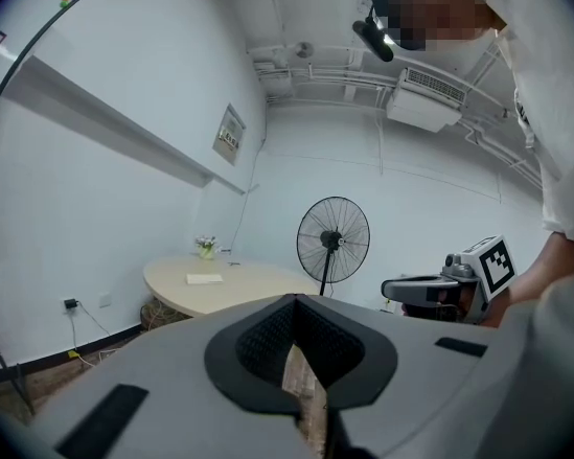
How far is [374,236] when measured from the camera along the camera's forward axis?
6.123 ft

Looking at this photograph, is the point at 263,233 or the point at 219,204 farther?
the point at 263,233

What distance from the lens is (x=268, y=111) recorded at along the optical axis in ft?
7.046

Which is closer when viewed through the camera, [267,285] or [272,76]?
[267,285]

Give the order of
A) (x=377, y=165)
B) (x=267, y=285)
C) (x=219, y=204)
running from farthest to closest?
(x=377, y=165)
(x=219, y=204)
(x=267, y=285)

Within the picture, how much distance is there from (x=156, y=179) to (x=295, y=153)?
5.645 ft

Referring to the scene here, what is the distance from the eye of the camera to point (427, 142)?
1.750 m

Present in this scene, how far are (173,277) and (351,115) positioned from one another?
2.794 meters

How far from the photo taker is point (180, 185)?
121.2 centimetres

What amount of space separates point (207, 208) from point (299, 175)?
1.239 m

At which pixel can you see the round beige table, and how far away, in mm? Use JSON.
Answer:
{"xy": [233, 289], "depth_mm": 695}

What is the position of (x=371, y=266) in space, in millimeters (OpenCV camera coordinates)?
(1074, 483, 1855)

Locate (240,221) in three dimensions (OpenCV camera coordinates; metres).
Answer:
(-0.638, -0.111, 2.143)

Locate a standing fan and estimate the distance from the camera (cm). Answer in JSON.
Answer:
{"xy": [334, 239], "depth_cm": 140.8}

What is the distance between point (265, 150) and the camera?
2139 mm

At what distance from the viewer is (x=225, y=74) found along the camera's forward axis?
3.494ft

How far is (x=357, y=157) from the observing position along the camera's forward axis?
1.932 m

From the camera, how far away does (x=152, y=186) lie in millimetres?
944

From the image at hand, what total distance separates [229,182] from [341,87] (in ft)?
7.186
